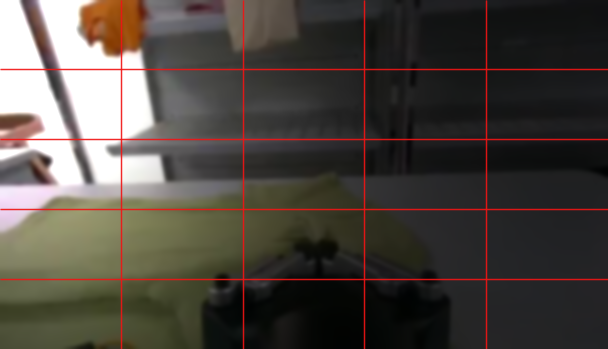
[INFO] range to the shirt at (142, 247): 364 mm.
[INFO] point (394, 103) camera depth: 800 mm.
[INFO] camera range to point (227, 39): 1226 mm.
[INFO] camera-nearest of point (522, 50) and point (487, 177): Point (487, 177).
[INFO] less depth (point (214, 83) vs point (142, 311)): Point (142, 311).
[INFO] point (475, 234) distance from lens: 349 mm.
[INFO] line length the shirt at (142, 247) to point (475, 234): 381 mm.
